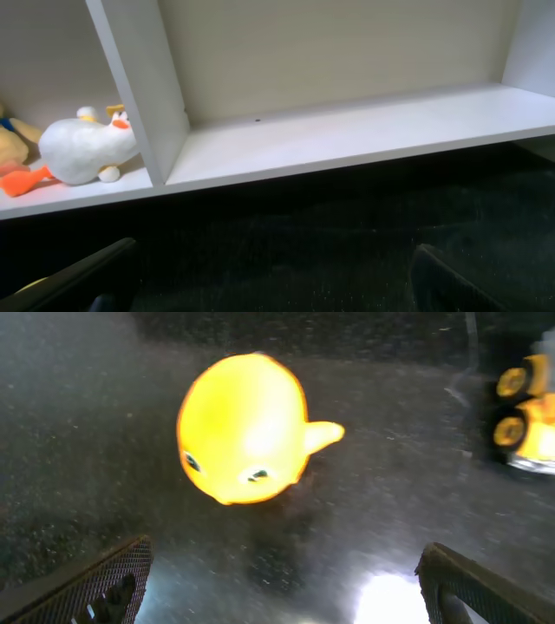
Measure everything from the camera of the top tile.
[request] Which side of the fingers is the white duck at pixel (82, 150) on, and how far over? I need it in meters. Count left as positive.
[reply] 0.218
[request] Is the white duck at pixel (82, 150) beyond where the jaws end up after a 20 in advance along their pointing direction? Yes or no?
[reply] No.
